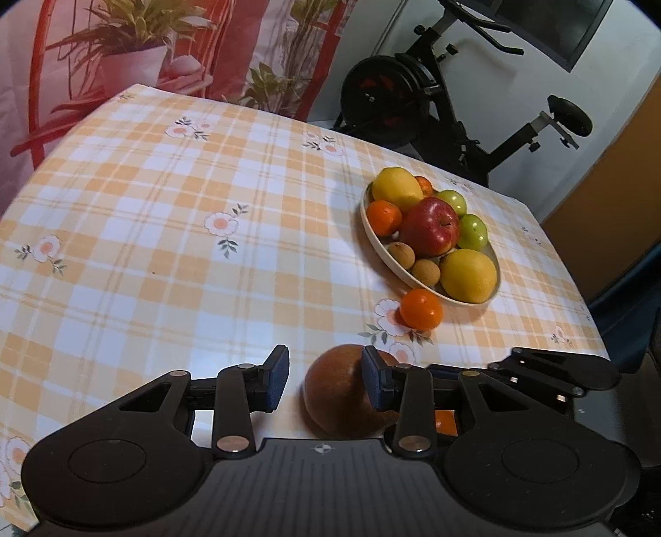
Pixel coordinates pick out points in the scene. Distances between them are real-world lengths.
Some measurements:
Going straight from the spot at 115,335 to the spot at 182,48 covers twenty-two inches.
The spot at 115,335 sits seven inches from the camera.
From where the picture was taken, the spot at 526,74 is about thirty-seven inches away.
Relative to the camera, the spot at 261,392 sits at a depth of four inches.
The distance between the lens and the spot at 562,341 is fourteen inches.
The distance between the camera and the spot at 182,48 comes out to seventeen inches.
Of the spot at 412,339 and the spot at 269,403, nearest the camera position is the spot at 269,403.
